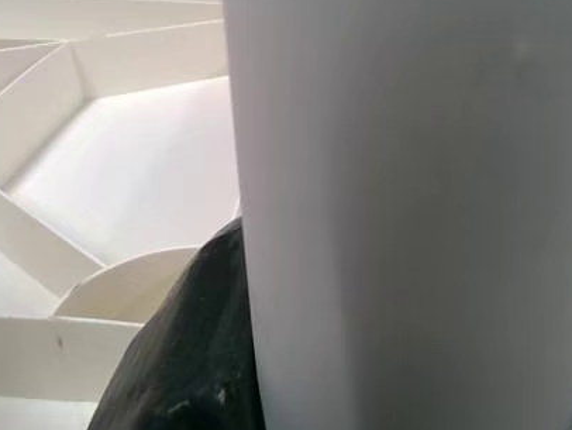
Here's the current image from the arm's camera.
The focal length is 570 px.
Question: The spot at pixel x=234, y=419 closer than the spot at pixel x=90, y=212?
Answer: yes

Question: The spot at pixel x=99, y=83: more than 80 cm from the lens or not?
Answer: no

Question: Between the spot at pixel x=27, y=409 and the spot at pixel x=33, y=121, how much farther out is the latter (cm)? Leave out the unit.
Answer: 12.8

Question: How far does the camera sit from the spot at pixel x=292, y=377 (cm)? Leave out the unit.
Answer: 6.0

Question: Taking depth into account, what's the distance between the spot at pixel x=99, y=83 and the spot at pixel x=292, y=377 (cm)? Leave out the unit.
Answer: 30.7

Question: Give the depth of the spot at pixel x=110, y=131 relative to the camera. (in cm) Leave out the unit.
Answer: 30.7

